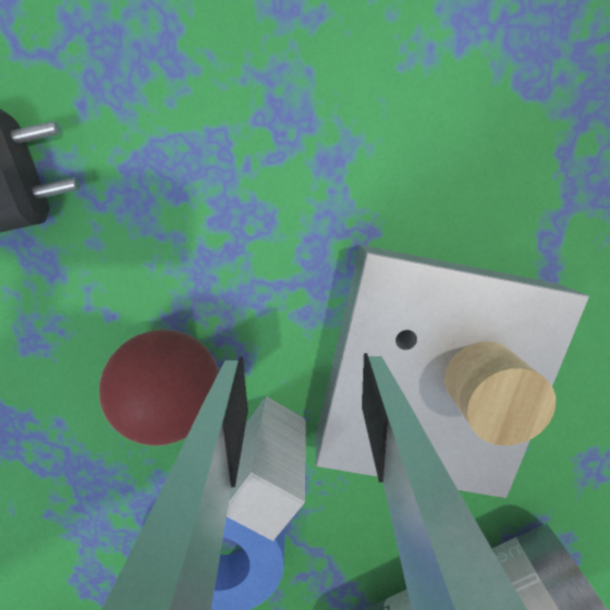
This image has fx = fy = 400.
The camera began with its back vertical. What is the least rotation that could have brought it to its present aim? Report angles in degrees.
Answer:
73
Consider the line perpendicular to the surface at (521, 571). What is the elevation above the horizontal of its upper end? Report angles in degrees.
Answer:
1
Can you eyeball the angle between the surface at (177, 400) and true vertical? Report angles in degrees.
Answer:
54
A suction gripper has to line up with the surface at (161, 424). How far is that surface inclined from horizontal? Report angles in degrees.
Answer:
21
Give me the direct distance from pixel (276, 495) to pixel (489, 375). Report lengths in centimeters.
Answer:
8
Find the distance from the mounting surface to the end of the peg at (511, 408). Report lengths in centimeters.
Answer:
2
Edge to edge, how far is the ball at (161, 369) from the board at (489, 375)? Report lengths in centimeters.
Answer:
4
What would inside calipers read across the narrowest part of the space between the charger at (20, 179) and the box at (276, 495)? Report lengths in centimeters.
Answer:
11
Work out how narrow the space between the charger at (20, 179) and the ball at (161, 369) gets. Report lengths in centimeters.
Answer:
5
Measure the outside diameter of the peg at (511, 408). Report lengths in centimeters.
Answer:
3
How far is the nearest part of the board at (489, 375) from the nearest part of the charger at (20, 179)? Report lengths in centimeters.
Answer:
11
